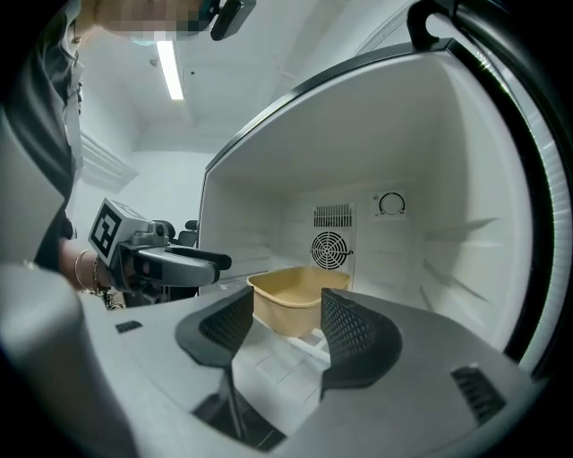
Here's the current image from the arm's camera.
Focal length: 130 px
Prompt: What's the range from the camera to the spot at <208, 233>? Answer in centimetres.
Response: 26.5 centimetres.

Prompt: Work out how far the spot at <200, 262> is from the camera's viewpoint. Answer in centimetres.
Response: 12.3 centimetres.

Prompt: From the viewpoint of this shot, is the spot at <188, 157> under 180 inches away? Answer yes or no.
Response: Yes.

